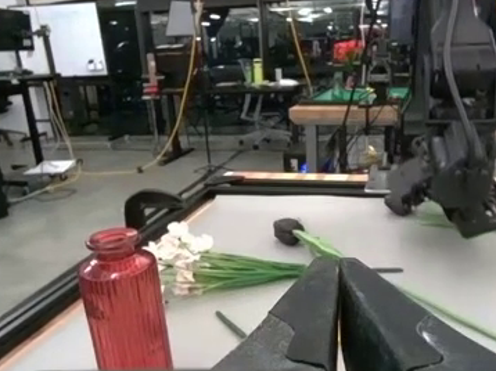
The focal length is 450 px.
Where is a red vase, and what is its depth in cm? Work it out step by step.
Position in the image: (121, 295)
Edge pixels: (85, 307), (160, 295)
Size in pixels = sqrt((160 - 85)**2 + (307 - 295)**2) = 76 px
Physical size ~ 4.8 cm
Distance from the camera = focal length * physical size / size in pixels = 450 * 4.8 / 76 = 28.4 cm
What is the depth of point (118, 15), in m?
4.924
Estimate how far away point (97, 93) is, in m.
5.277
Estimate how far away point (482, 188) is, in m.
0.465
